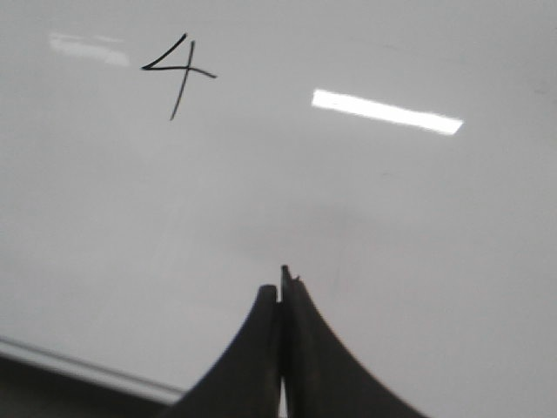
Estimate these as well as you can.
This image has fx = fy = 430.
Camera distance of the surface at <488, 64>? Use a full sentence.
From the lens, the surface at <488, 64> is about 34.2 centimetres away.
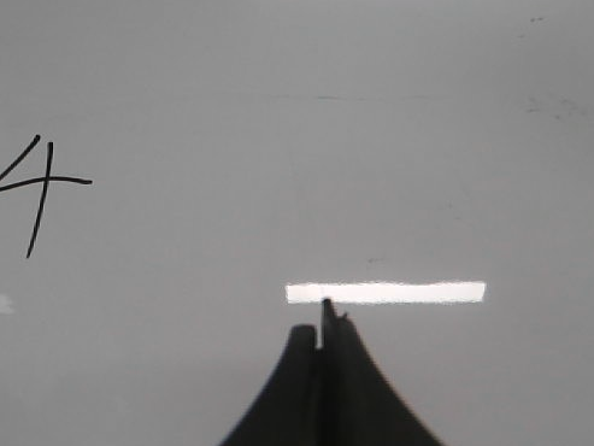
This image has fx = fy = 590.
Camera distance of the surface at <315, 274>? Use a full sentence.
From the lens, the surface at <315, 274> is about 33.5 centimetres away.
